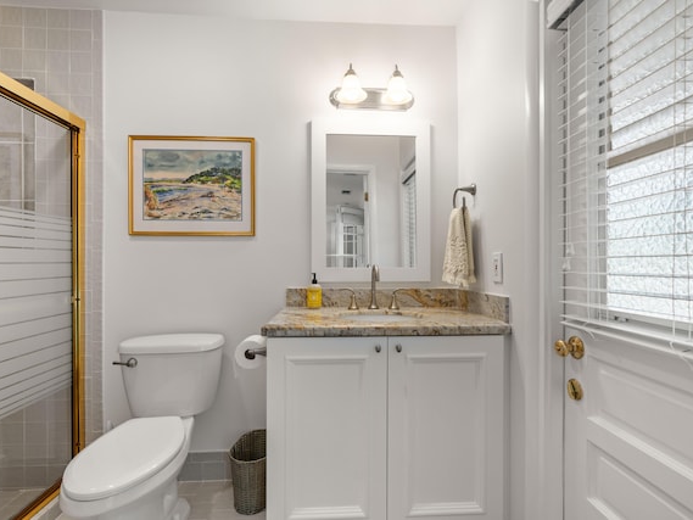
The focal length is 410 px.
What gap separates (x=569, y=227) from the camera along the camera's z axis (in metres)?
1.28

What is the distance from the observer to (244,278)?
208cm

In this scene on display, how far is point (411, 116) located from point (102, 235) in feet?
5.53

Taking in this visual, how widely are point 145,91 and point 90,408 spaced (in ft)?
5.26

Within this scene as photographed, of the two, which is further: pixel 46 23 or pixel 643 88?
pixel 46 23

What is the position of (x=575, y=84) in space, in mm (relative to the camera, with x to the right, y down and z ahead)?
(718, -550, 1259)

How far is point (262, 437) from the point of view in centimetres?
202

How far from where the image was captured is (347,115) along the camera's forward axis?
2.10 m

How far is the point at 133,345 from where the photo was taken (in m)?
1.83

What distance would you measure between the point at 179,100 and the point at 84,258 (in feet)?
3.03

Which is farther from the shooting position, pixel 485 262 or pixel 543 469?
pixel 485 262

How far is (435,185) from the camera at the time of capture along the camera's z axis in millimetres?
2152

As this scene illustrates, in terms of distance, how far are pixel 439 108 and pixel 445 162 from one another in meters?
0.29

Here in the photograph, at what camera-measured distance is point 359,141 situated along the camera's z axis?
211 centimetres

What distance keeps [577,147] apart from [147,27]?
2080mm

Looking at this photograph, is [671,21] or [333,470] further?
[333,470]

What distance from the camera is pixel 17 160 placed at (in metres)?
1.68

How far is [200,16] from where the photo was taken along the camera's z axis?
2.08 meters

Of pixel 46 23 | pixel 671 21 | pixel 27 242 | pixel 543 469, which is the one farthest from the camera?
pixel 46 23

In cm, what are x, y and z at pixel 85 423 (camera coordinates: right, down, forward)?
(-129, 81, 203)

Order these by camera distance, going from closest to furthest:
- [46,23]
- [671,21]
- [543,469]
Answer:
[671,21], [543,469], [46,23]

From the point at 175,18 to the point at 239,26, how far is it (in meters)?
0.32

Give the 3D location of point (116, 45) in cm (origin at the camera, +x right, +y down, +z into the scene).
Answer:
(-116, -108, 206)
